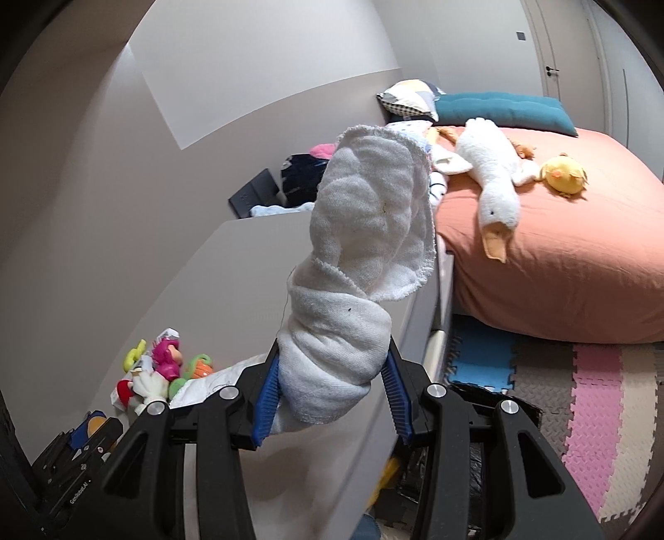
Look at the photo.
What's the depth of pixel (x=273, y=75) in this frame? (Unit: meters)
Somewhere near 0.643 m.
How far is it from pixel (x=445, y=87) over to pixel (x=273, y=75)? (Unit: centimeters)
226.5 cm
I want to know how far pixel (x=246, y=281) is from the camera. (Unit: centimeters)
Its depth is about 37.3 cm.
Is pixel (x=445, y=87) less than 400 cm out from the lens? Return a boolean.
true
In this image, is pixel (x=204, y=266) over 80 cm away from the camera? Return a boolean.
false
